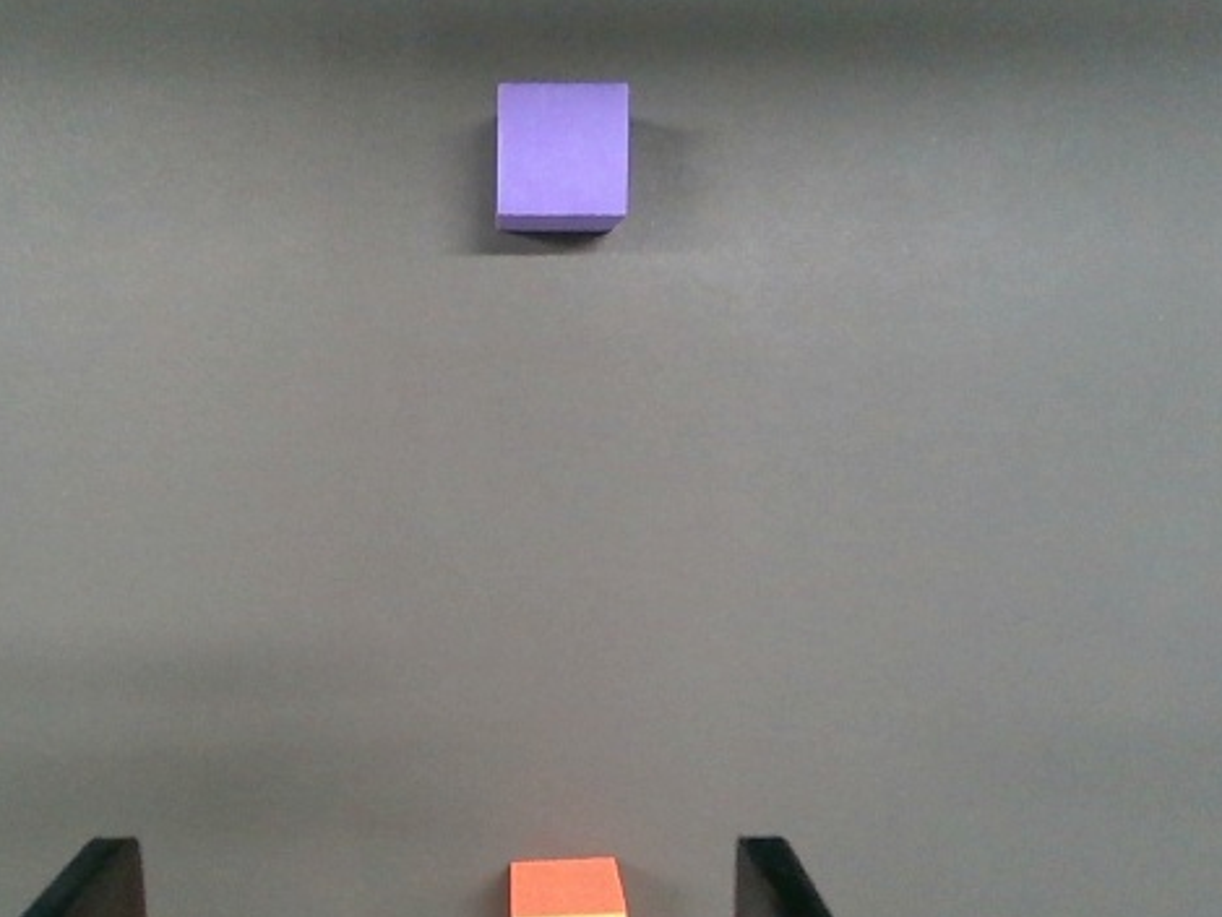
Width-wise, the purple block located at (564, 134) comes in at 2.4 in.
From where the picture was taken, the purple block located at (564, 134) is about 18.6 in away.
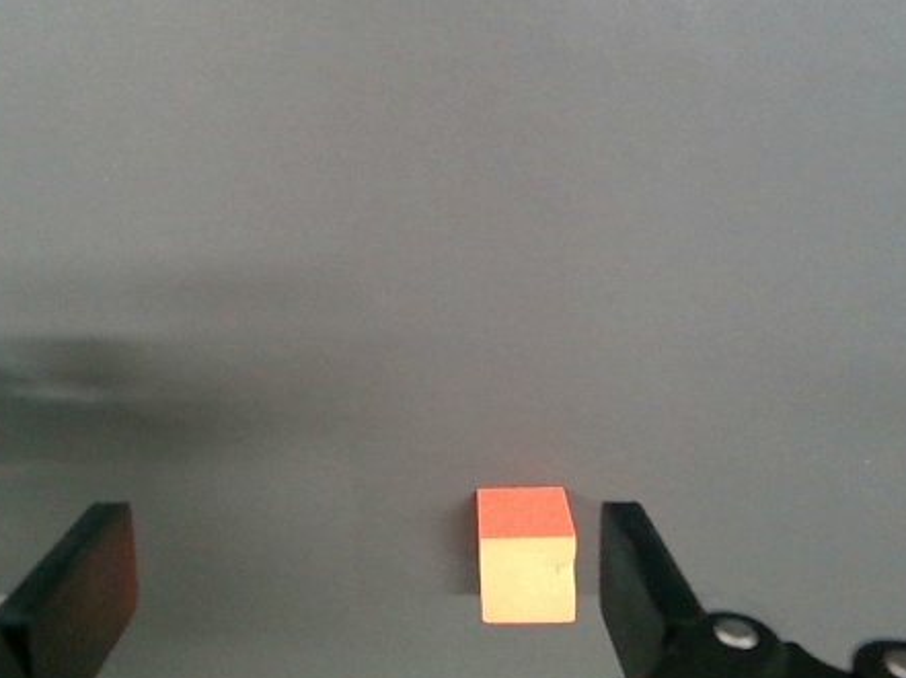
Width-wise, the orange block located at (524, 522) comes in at 2.3 in.
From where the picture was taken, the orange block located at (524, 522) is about 20.4 in away.
